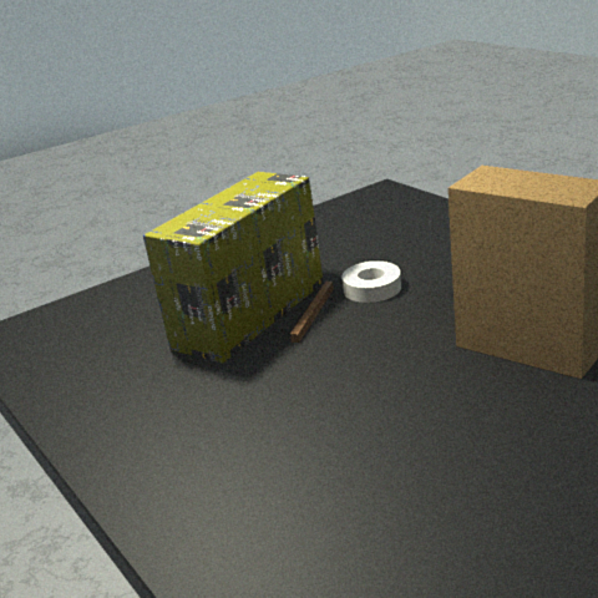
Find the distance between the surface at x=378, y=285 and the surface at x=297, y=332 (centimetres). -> About 11.4 cm
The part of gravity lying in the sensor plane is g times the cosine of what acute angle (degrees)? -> About 27°
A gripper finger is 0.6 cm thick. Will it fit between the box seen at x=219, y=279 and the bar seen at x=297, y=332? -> Yes
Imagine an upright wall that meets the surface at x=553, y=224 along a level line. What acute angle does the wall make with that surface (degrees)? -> About 0°
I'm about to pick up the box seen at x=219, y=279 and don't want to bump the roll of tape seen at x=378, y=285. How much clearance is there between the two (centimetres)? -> About 3.0 cm
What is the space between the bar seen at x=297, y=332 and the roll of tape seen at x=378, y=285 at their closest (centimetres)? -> About 1.3 cm
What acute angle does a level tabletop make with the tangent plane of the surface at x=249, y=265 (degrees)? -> About 90°
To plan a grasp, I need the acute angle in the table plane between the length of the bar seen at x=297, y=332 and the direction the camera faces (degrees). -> About 24°
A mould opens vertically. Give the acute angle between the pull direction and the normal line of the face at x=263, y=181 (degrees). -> About 0°
